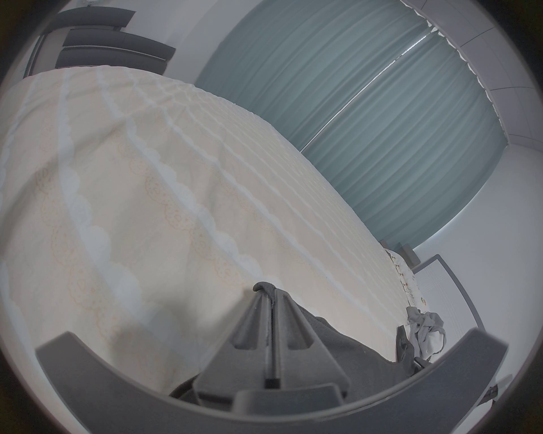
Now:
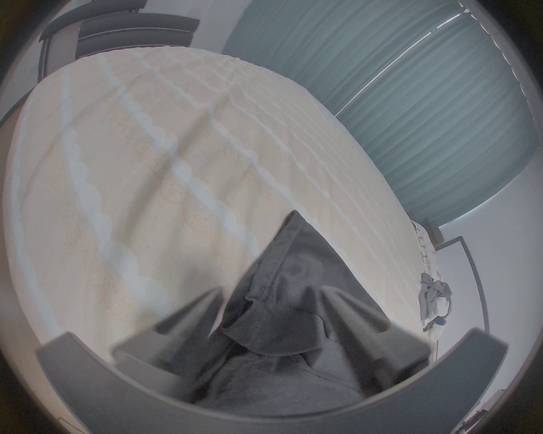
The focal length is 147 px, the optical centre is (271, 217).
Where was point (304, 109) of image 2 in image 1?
[261, 141]
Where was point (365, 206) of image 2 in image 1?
[341, 267]
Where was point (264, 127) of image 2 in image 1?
[167, 168]
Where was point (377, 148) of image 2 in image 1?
[345, 179]
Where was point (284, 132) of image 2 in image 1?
[208, 174]
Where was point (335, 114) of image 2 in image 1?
[301, 148]
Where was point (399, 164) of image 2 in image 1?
[368, 193]
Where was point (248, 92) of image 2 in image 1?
[174, 117]
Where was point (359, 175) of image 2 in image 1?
[329, 220]
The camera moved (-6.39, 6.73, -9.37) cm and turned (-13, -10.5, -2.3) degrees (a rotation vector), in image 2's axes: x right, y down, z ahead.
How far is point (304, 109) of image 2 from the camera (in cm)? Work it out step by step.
Match in image 1: (261, 141)
Lens distortion: too large to triangulate
Depth ≈ 43.0 cm
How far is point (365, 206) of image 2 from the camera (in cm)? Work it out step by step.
Match in image 1: (341, 267)
Lens distortion: too large to triangulate
Depth ≈ 31.3 cm
